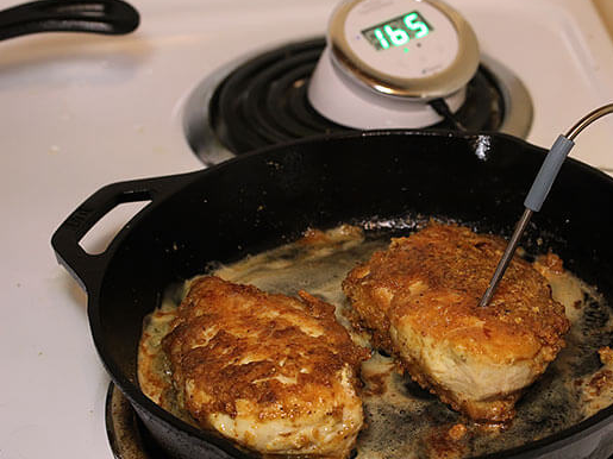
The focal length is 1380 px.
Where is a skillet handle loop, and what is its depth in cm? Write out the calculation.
Location: (93, 214)
Endpoints: (61, 264), (189, 174)
Span in the image = √((189 − 61)² + (264 − 174)²) = 156 px
Actual span ≈ 8.1 cm
Distance from the camera = focal length × actual span / span in the image = 1380 × 8.1 / 156 = 71.7 cm
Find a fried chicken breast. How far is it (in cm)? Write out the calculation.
Location: (452, 316)
Endpoints: (369, 259), (543, 371)
Span in the image = √((543 − 369)² + (371 − 259)²) = 207 px
Actual span ≈ 10.5 cm
Distance from the camera = focal length × actual span / span in the image = 1380 × 10.5 / 207 = 70.0 cm
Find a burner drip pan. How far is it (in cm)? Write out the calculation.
Location: (292, 117)
Endpoints: (187, 107), (527, 98)
Span in the image = √((527 − 187)² + (107 − 98)²) = 340 px
Actual span ≈ 22.1 cm
Distance from the camera = focal length × actual span / span in the image = 1380 × 22.1 / 340 = 89.7 cm
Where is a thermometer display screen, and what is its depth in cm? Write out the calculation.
Location: (398, 31)
Endpoints: (367, 39), (427, 23)
Span in the image = √((427 − 367)² + (39 − 23)²) = 62 px
Actual span ≈ 4.0 cm
Distance from the camera = focal length × actual span / span in the image = 1380 × 4.0 / 62 = 89.0 cm
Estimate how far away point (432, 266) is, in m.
0.74
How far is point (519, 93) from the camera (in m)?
0.91
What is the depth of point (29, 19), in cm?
87.9
